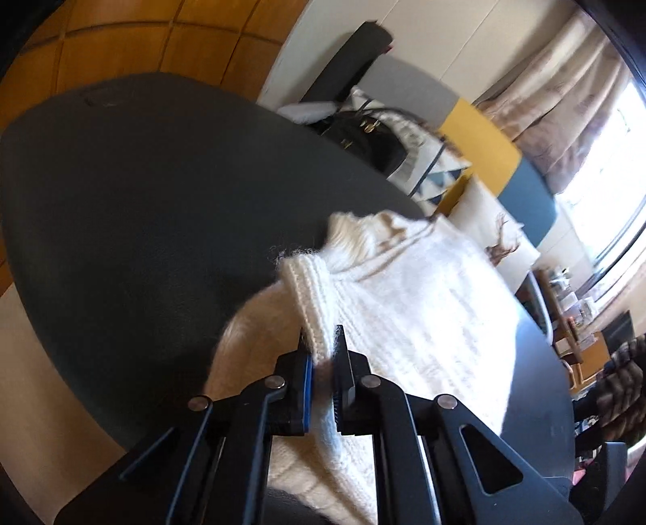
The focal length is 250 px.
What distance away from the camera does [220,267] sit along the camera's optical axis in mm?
165

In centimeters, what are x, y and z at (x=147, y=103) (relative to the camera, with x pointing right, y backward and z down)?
(-28.1, -26.7, -26.9)

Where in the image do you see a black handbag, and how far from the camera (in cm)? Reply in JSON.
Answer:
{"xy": [363, 133], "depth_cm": 67.9}

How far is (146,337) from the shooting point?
112 mm

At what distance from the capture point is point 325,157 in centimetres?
37.0

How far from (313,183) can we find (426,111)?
2.497 feet

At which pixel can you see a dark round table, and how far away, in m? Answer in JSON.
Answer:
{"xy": [141, 210], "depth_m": 0.159}

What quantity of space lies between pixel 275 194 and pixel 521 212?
1.04 m

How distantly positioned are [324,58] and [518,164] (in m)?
1.00

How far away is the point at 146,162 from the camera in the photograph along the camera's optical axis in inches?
7.55

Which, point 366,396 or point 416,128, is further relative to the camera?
point 416,128

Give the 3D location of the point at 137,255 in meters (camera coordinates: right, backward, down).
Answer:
(-0.125, -0.137, -0.008)

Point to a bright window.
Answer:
[598,162]

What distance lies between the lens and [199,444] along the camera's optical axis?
0.160ft

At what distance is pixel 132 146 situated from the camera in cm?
19.6

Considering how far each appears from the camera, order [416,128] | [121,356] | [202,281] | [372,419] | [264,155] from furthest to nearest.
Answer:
[416,128], [264,155], [202,281], [121,356], [372,419]

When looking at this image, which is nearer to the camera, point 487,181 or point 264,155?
point 264,155

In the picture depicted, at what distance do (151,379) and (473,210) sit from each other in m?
0.95

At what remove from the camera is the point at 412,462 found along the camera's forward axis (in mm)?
41

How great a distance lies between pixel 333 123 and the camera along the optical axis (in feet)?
2.32
